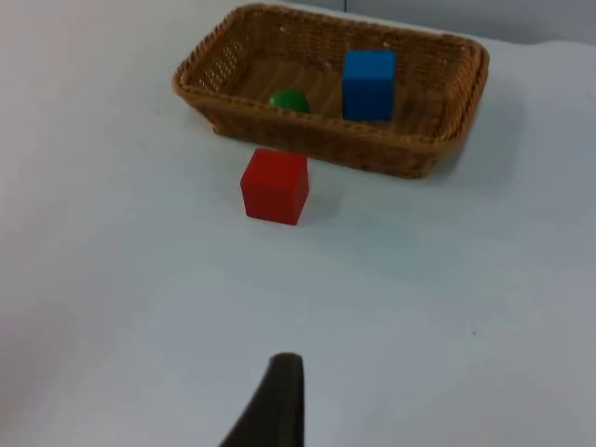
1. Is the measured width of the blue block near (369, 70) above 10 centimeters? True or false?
false
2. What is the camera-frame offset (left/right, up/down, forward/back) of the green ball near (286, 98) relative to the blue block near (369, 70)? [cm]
8.2 left, 2.6 down, 0.4 forward
